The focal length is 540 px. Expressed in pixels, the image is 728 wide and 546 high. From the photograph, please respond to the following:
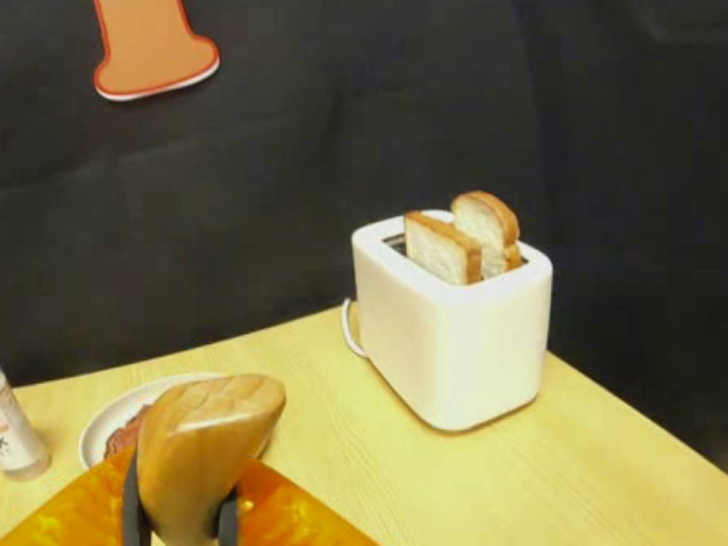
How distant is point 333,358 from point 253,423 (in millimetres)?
524

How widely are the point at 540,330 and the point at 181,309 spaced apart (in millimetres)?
489

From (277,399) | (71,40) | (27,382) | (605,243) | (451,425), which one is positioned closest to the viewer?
(277,399)

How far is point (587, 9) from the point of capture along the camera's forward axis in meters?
0.61

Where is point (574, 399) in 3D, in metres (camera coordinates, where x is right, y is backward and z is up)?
(0.208, -0.459, -0.134)

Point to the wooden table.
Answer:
(596, 517)

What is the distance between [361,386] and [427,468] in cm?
15.3

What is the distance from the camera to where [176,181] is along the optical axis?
0.63 metres

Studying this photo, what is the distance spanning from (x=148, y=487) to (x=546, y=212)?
2.712 ft

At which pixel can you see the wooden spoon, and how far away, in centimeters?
(202, 459), 9.3 centimeters

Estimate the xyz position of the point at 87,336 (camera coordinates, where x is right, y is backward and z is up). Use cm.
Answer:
(-37.9, -66.0, -11.1)

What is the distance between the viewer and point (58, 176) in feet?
1.85

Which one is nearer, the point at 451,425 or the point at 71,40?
the point at 451,425

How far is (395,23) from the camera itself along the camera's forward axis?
66.8cm

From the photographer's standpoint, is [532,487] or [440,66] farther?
[440,66]

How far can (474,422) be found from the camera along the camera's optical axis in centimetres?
44.1

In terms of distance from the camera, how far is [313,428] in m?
0.49

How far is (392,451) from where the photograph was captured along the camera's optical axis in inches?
17.67

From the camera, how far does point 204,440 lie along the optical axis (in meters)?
0.09
